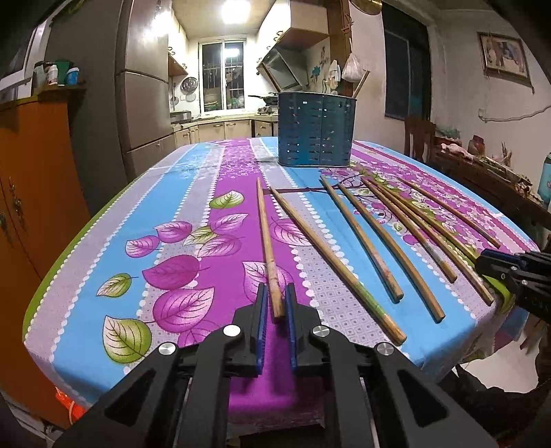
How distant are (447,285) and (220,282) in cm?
18.1

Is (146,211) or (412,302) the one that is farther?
(146,211)

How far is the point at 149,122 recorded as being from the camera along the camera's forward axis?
773mm

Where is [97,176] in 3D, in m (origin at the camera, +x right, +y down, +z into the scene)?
(-0.769, -0.254, 0.654)

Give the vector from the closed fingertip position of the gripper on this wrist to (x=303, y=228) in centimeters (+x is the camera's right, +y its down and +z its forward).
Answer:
(2.7, -4.1, 6.6)

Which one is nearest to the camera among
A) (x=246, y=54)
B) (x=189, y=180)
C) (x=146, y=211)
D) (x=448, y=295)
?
(x=448, y=295)

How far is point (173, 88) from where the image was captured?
2480mm

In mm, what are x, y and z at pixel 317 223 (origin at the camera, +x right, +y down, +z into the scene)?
(42, -11, 208)

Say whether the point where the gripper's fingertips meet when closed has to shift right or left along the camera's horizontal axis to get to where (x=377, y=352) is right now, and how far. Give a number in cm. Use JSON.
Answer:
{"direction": "right", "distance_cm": 3.4}

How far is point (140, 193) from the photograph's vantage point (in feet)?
0.97

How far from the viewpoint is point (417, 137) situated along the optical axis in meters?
1.55

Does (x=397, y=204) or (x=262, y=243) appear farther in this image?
(x=397, y=204)

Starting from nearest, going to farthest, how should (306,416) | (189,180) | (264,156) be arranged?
(306,416), (189,180), (264,156)

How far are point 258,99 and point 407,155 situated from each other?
2.50 m

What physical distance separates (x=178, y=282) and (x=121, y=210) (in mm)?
199

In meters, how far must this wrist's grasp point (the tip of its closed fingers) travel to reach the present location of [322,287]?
0.03

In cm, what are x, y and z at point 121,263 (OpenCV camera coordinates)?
(-13.9, 2.6, 15.5)

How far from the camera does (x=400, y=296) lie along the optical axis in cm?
12.0

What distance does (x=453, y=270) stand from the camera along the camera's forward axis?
0.14 metres

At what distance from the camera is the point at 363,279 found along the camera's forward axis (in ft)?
0.47

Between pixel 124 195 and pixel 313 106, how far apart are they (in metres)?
0.36

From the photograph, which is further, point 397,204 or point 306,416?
point 397,204

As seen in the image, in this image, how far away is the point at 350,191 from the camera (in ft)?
0.93

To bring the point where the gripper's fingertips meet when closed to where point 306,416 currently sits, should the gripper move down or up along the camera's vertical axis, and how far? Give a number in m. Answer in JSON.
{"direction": "down", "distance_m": 0.050}

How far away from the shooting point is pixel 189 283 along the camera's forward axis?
141 millimetres

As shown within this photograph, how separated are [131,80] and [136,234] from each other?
825mm

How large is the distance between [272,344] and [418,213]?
0.24 metres
